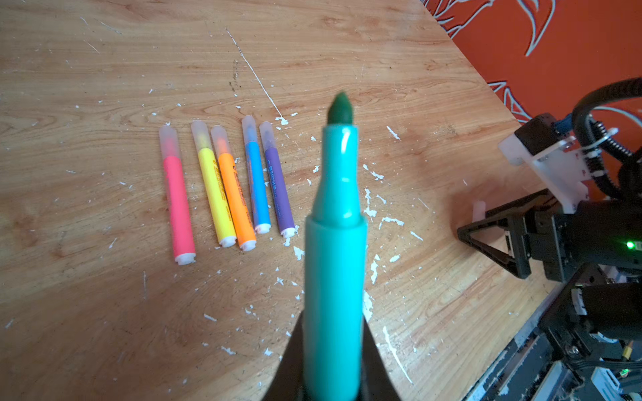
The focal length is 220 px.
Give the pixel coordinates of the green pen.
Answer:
(335, 226)

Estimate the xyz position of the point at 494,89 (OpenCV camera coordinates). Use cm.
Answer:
(45.4, -26.1, 61.1)

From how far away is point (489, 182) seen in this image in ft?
1.26

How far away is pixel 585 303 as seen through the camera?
0.31m

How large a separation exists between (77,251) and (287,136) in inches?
8.52

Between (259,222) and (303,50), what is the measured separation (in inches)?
11.49

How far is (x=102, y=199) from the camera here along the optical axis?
7.81 inches

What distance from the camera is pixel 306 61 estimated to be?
1.200ft

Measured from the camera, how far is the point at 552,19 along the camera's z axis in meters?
0.49

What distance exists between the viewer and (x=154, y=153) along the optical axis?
22.9 cm

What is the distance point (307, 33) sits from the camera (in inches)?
15.69

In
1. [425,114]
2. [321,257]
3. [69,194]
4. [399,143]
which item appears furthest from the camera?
[425,114]

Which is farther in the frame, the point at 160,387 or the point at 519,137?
the point at 519,137

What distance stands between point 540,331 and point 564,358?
0.104 ft

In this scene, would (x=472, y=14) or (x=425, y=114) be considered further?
(x=472, y=14)

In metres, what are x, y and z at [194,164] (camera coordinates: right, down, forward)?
(-0.139, -0.027, 0.237)

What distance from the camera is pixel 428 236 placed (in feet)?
0.97

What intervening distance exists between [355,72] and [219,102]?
0.24 m
